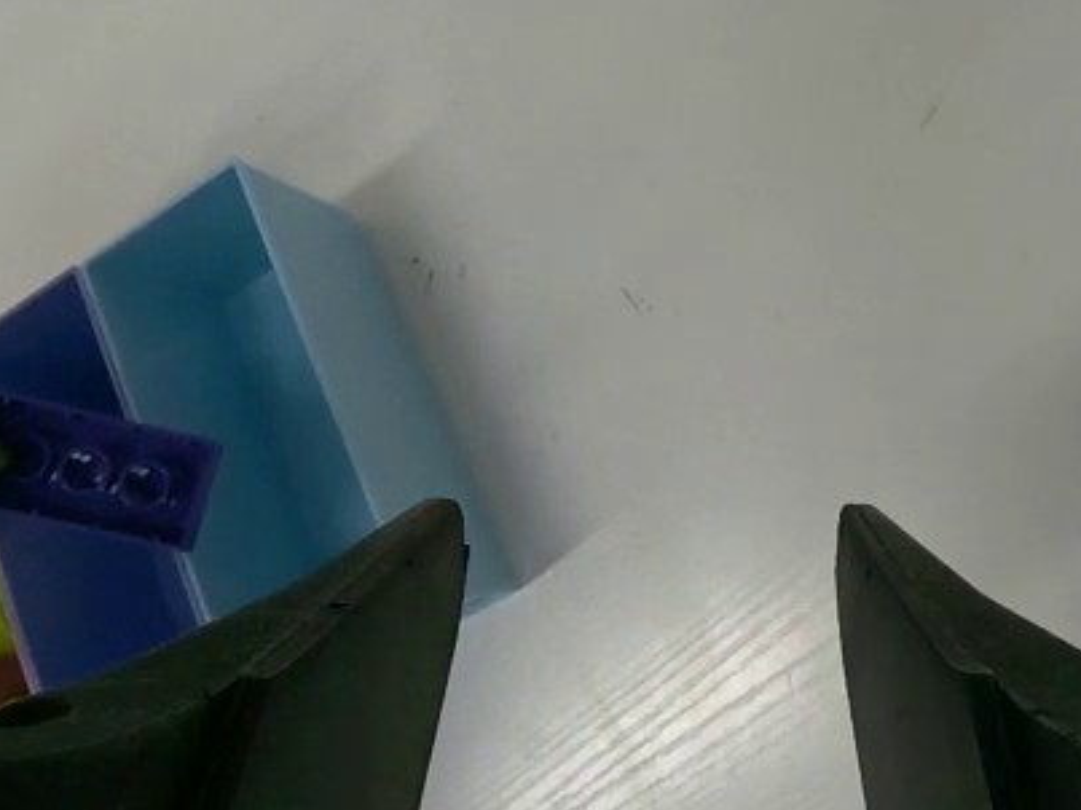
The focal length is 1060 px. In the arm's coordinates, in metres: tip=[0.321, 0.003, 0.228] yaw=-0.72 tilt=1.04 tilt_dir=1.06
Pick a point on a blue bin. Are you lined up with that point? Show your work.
Blue bin: pixel (253, 333)
Where the gripper would land if lowered straight down: (891, 534)
Error right in the image ≈ -0.251 m
Error up in the image ≈ 0.081 m
Image right, in the arm's axes = (cos(yaw), sin(yaw)) = (cos(-0.72), sin(-0.72)) = (0.752, -0.659)
Image up, in the arm's axes = (-sin(yaw), cos(yaw)) = (0.659, 0.752)
Move = error right × image right + error up × image up = -0.251 × (0.752, -0.659) + 0.081 × (0.659, 0.752) = (-0.135, 0.226) m
Target = tip + move = (0.321, 0.003) + (-0.135, 0.226) = (0.186, 0.229) m
Distance to move = √((-0.135)² + 0.226²) = 0.263 m
Lined up (within 0.02 m)? 0.263 ≥ 0.02, so no
